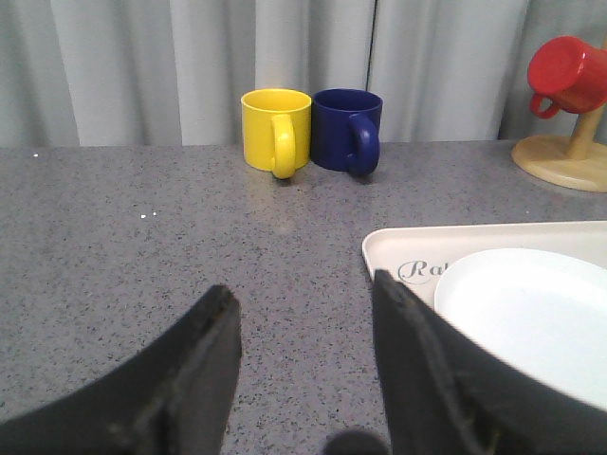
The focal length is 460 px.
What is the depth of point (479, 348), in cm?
8.4
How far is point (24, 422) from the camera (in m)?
0.063
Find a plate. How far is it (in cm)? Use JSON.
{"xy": [532, 305], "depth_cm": 38.4}
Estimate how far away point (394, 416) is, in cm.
10.5
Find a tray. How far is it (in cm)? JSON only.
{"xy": [415, 255], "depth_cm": 44.1}
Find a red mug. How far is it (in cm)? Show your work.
Pixel: (567, 68)
Opposite edges: (567, 36), (567, 111)
Apparent size = 111 - 36 = 75 px
Real size ≈ 8.1 cm
Distance = focal length · real size / apparent size = 460 · 8.1 / 75 = 49.7 cm
